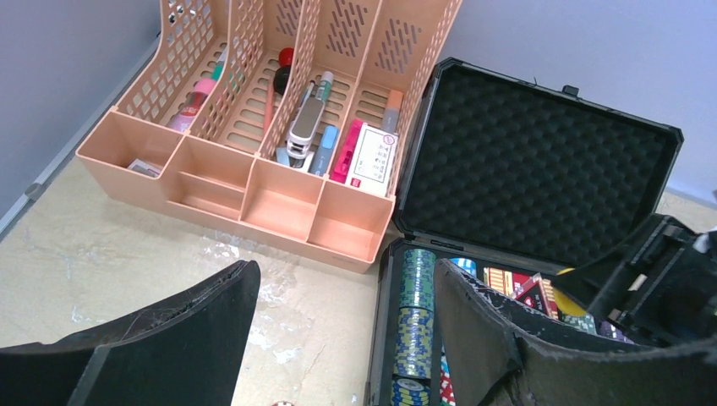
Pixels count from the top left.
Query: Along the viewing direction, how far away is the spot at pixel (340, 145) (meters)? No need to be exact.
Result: 0.52 m
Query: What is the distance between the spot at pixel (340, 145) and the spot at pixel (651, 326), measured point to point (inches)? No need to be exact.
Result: 16 in
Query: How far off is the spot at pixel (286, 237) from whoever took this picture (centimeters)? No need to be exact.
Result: 42 cm
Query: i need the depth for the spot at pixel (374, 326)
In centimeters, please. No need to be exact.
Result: 41 cm
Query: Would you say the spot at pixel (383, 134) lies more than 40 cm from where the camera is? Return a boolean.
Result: true
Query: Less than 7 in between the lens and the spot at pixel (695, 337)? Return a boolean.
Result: false
